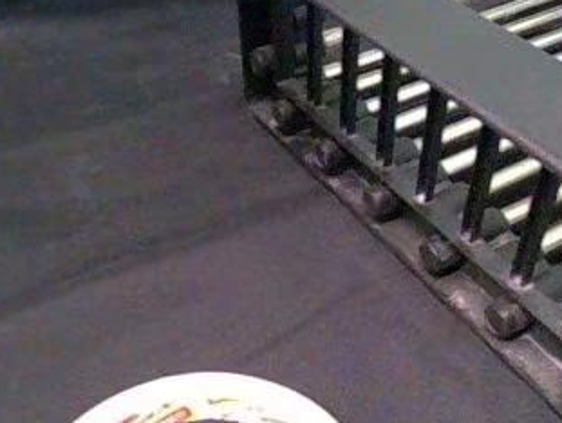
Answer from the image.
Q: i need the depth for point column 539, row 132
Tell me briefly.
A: Point column 539, row 132 lies at roughly 149 millimetres from the camera.
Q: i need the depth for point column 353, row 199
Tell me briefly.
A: Point column 353, row 199 lies at roughly 265 millimetres from the camera.
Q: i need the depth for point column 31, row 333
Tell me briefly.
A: Point column 31, row 333 lies at roughly 231 millimetres from the camera.
